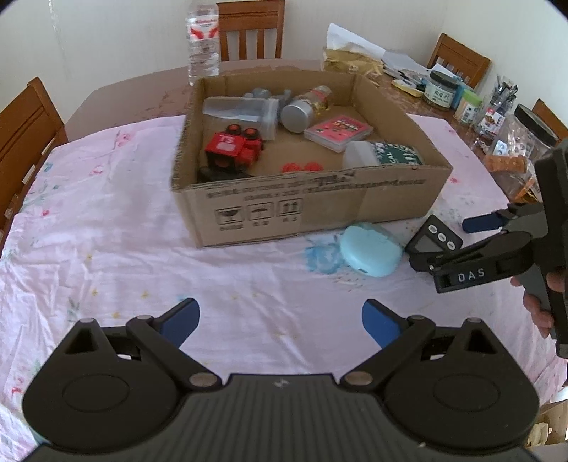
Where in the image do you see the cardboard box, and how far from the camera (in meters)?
(309, 198), 0.207 meters

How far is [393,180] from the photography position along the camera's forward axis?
0.675ft

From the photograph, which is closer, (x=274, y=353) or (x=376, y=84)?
(x=274, y=353)

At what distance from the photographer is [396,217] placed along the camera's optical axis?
0.828 ft

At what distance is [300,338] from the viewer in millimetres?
194

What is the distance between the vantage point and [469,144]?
15.54 inches

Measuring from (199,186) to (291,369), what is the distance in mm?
149

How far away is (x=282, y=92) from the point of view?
35.8 centimetres

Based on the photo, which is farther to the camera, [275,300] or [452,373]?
[275,300]

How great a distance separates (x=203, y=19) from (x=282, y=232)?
1.348ft

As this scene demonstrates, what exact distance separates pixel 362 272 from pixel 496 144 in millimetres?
374

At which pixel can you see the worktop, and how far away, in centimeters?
(106, 248), 22.4 centimeters

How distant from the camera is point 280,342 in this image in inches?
7.57

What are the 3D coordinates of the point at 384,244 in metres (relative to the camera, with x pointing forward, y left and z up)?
(0.223, -0.092, -0.005)

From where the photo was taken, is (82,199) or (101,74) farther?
(101,74)

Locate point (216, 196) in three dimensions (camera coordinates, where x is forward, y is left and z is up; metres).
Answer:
(0.183, 0.046, 0.030)

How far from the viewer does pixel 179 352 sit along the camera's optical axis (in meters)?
0.071

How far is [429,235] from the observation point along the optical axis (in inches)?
9.65

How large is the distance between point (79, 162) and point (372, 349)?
1.456 ft
